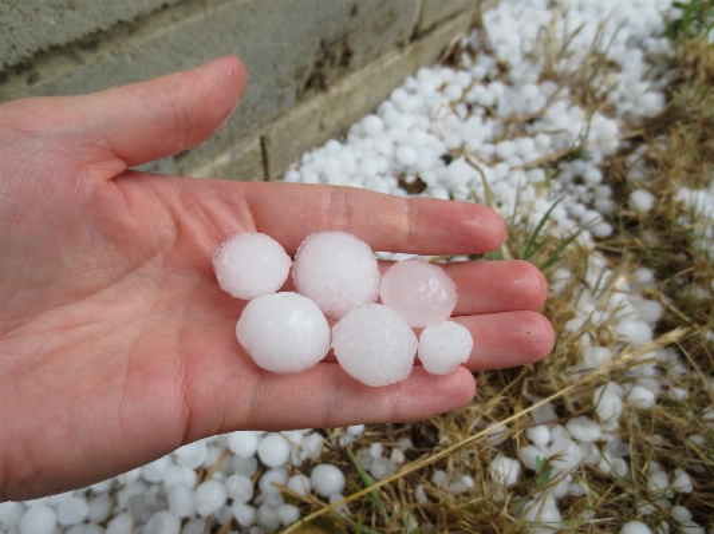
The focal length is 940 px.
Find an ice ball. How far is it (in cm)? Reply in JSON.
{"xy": [283, 332], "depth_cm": 26.0}
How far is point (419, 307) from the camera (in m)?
0.28
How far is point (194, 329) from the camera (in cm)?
27.1
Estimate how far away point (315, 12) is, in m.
0.35
